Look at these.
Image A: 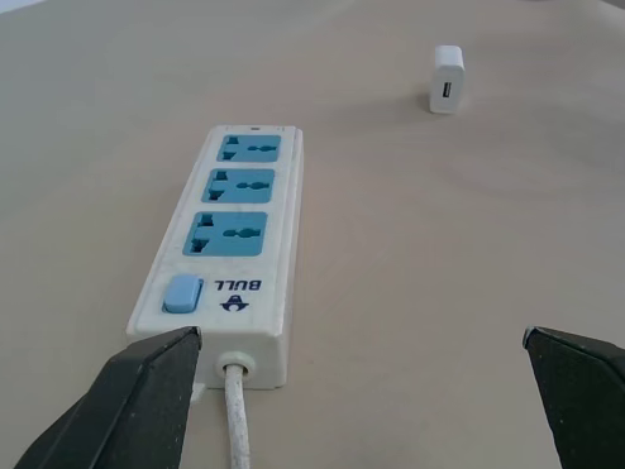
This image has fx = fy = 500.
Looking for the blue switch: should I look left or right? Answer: Left.
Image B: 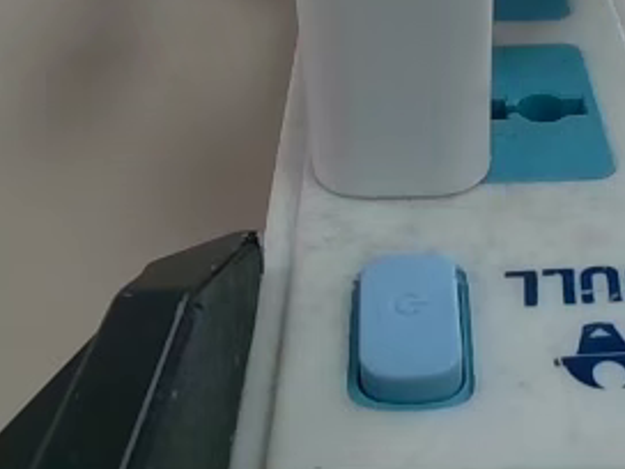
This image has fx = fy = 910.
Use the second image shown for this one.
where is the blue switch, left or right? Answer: Right.
